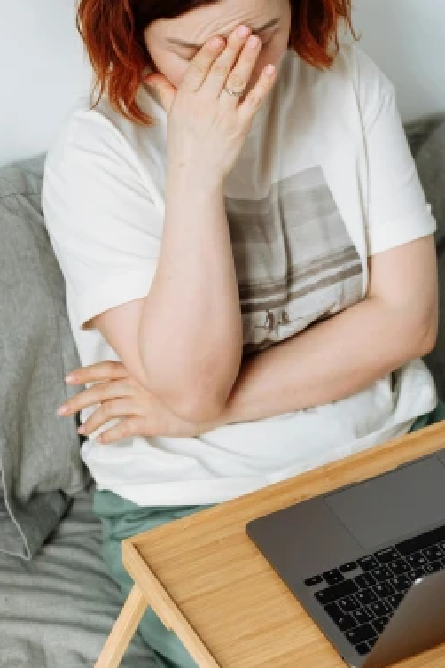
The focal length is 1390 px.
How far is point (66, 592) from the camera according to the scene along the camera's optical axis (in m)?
1.74

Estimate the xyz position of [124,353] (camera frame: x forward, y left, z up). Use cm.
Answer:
(155, 11, -2)

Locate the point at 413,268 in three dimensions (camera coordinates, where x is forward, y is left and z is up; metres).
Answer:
(1.64, -0.23, 0.08)

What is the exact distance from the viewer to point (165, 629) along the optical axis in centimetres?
159

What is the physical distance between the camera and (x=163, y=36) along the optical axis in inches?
57.1

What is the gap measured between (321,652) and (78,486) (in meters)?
0.62

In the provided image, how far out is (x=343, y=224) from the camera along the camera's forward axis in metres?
1.63

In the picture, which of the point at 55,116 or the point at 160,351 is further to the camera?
the point at 55,116

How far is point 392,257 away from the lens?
1.63 meters

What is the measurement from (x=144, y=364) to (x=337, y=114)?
38cm

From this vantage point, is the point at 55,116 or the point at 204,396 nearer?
the point at 204,396

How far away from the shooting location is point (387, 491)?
4.71 feet

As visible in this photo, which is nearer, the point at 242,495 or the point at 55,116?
the point at 242,495

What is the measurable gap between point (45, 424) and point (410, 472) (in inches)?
20.4

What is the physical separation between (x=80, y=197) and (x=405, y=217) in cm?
38

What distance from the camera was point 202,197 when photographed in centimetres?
144

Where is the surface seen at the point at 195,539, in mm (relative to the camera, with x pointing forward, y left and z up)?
(1410, 27, -209)

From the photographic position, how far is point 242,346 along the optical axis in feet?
5.10

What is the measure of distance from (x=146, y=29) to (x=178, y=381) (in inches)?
14.8

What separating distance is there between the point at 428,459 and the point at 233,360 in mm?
234

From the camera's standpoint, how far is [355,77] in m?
1.64
